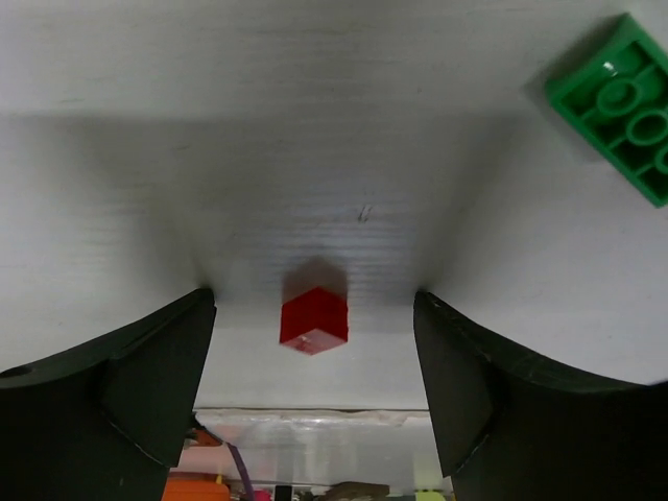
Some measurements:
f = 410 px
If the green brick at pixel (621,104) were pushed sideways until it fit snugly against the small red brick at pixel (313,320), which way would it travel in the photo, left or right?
left
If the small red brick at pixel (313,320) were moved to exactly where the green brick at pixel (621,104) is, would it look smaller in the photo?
no
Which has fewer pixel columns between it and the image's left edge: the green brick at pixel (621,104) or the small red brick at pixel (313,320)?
the small red brick
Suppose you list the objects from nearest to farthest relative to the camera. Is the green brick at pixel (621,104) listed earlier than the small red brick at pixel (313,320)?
yes
